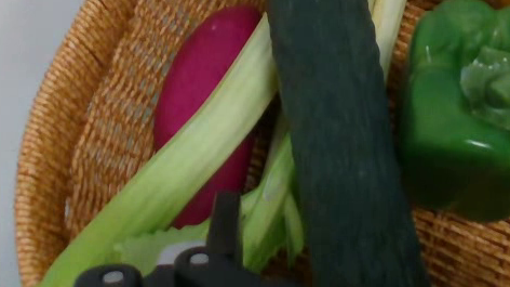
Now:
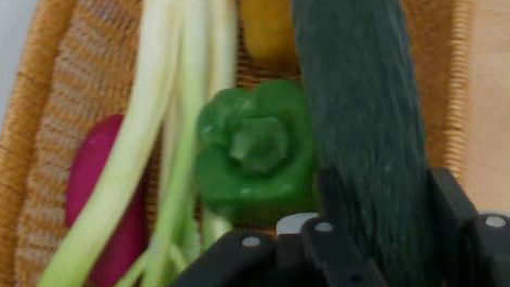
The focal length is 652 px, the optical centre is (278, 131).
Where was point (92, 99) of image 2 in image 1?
out of view
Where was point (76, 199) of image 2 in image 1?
[175, 98]
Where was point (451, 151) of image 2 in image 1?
out of view
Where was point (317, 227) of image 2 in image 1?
on the gripper
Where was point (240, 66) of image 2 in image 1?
out of view
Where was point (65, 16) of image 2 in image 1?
out of view
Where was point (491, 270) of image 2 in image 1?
on the gripper
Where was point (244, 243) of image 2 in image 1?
on the gripper
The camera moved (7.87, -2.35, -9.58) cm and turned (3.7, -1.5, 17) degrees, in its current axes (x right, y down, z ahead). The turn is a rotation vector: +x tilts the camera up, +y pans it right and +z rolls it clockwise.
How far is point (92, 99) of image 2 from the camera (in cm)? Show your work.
Match in image 1: out of view, so can't triangulate
Depth by eye: about 43.5 cm
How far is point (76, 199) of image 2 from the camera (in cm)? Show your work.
Match in image 1: (175, 98)
Lens distortion: small
With the camera's turn undone = (175, 98) rotated by (-3.7, 1.5, -17) degrees = (193, 168)
Shift in x = 193 - 76 = 117 px
Pixels from centre = 193 - 278 = -85 px
Depth = (focal length * move right - pixels from centre * move ahead) / shift = (652 * 7.87 - (-85) * (-9.58)) / 117 = (5131.24 - 814.3) / 117 = 4316.94 / 117 = 36.9 cm
